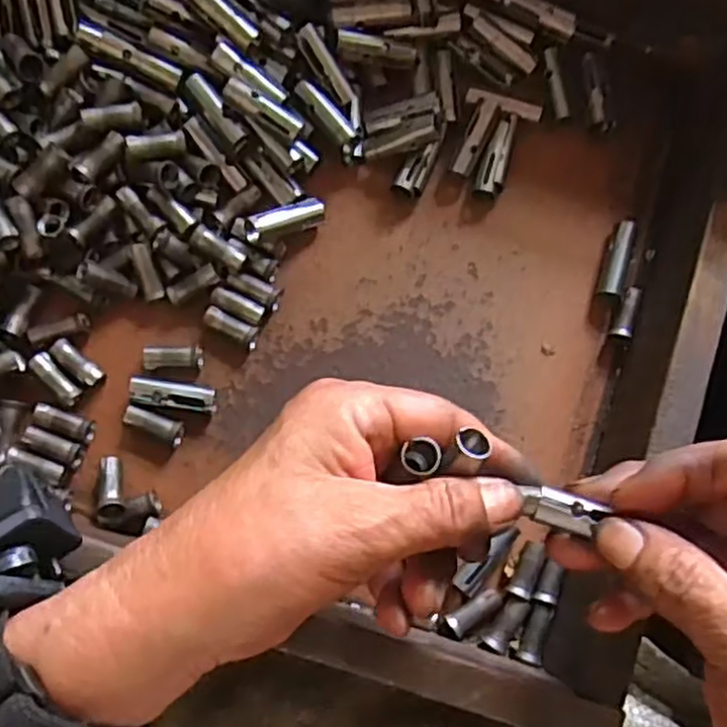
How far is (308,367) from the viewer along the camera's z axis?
0.337 m

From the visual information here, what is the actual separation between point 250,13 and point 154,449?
197 millimetres

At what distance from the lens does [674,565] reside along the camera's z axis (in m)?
0.211

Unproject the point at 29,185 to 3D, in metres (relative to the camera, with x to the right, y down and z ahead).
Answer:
(-0.139, -0.074, 0.313)

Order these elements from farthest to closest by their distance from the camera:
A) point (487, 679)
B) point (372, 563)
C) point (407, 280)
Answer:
point (407, 280)
point (487, 679)
point (372, 563)

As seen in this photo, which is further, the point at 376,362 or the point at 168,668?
the point at 376,362

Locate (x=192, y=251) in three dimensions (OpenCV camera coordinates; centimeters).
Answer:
(-7.6, -5.0, 33.0)

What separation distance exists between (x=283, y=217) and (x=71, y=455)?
0.452 feet

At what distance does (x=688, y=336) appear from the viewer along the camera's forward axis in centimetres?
29.1

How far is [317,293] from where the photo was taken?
1.131ft

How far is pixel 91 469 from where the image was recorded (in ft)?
1.060

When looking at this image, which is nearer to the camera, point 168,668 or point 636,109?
point 168,668

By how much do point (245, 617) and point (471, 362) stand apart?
17.4cm

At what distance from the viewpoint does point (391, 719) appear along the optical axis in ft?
1.033

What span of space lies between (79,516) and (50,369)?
6.4 centimetres

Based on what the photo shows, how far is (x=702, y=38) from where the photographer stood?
36.2 centimetres

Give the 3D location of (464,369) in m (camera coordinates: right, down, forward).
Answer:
(0.047, 0.003, 0.341)

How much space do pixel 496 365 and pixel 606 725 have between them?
0.507ft

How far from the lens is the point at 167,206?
32.9 cm

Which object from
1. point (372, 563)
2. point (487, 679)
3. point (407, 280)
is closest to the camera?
point (372, 563)

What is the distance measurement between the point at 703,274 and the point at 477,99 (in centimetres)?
13.3

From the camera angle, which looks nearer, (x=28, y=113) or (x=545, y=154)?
(x=28, y=113)

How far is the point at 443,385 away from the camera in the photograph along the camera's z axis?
0.339 meters
